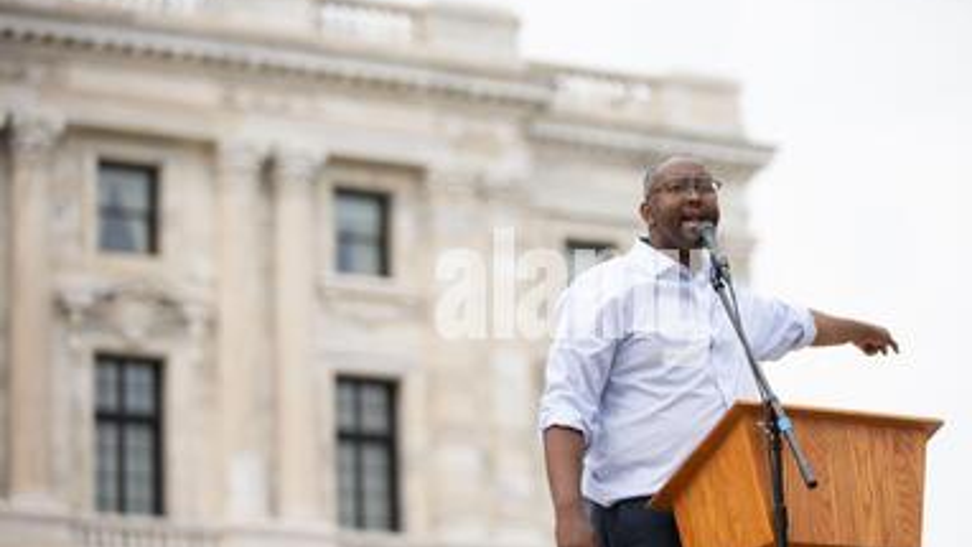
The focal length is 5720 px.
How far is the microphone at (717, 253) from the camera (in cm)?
1279.7
